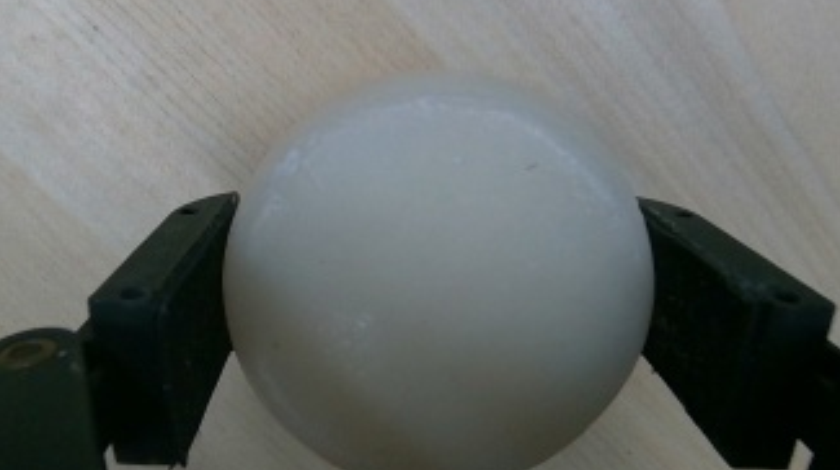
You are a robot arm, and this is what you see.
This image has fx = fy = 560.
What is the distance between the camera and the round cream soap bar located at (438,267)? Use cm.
By my estimate, the round cream soap bar located at (438,267) is 7.5 cm from the camera.
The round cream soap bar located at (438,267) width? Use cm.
Side to side, the width of the round cream soap bar located at (438,267) is about 6.1 cm.
